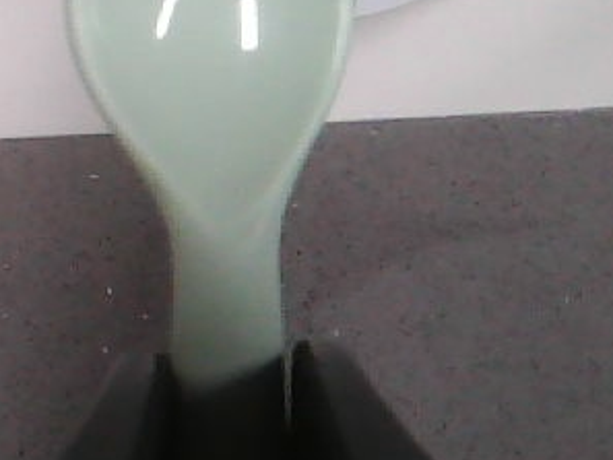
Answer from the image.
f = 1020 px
Need to know if pixel <523, 137> is further from the camera than pixel <174, 388>. Answer in JSON.
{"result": true}

Can you tell me whether the spoon located at <209, 19> or pixel <574, 450> is closer to the camera? Answer in JSON.
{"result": "spoon located at <209, 19>"}

Calculate the distance from pixel <98, 244> to the spoon located at <209, 19>. Measure in cm. Answer in JSON.
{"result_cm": 44}

ok so pixel <184, 326> and pixel <368, 36>, which one is further away from the camera in this shot
Answer in JSON.
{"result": "pixel <368, 36>"}

Are the camera and pixel <364, 399> separated by more than 20cm? Answer in JSON.
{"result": false}

How much distance separates the camera from pixel <98, 244>? Measure in cm. Answer in JSON.
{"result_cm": 56}

Give the 3D distance separating pixel <368, 36> and pixel <574, 450>. Measure in cm. Answer in JSON.
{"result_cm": 25}

